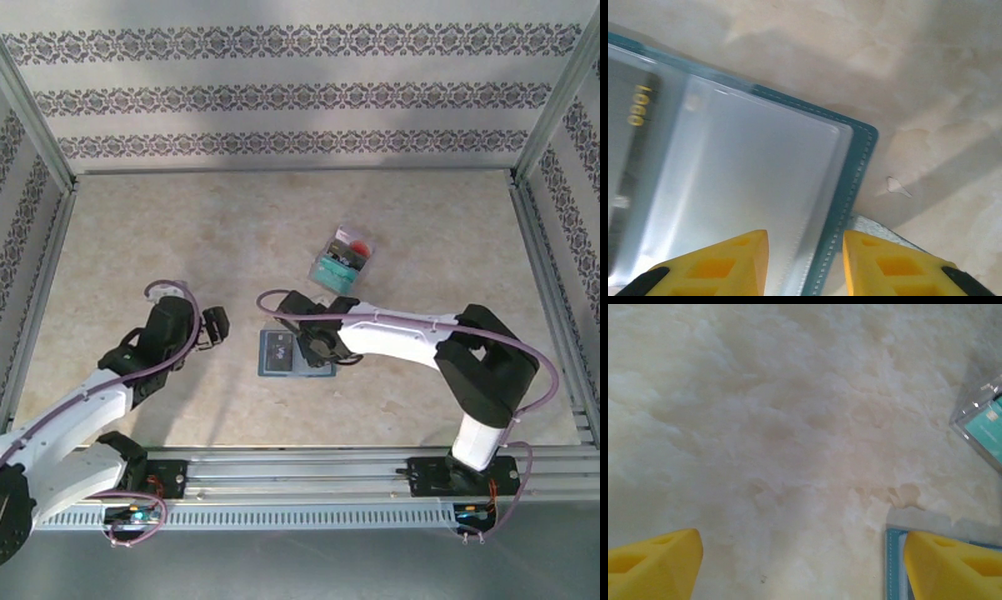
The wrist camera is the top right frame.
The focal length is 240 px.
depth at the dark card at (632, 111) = 9 cm
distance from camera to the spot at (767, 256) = 9 cm
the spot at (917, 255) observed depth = 7 cm
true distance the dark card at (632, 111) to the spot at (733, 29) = 5 cm
